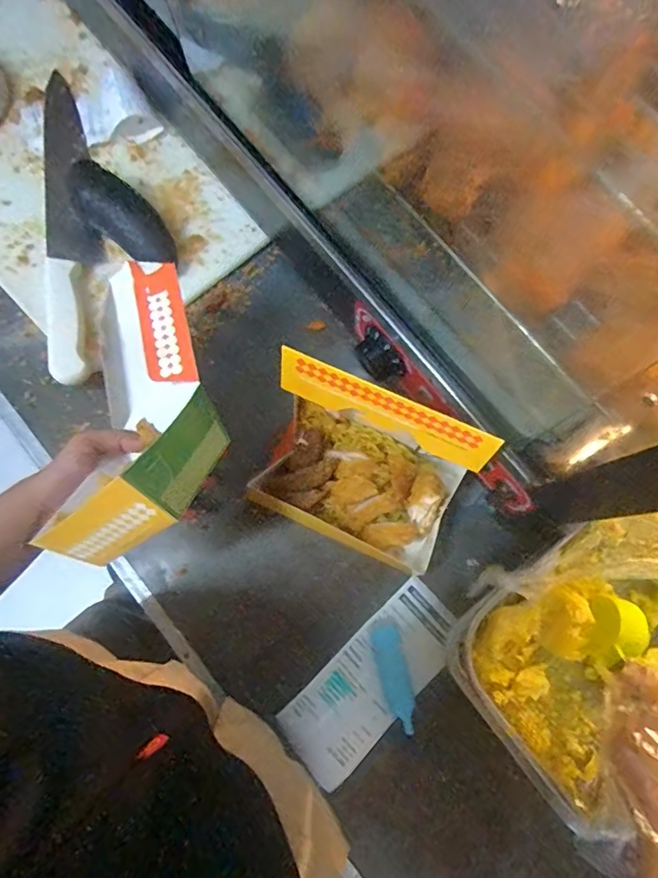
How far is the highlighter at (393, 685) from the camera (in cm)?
47.8
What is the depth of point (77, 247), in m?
0.50
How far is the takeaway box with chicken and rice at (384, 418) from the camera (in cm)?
43.5
